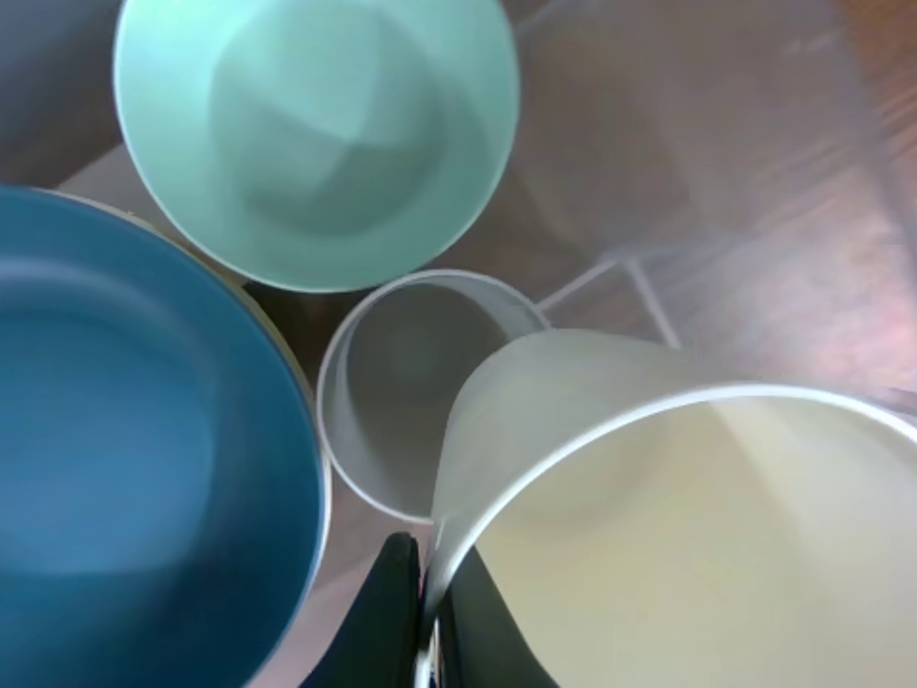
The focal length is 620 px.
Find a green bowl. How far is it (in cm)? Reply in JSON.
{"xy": [321, 111], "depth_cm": 23.8}
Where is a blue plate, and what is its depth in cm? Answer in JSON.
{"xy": [75, 480], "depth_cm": 24.4}
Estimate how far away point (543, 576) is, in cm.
14.9
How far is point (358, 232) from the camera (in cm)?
23.9
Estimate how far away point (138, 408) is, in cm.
24.3
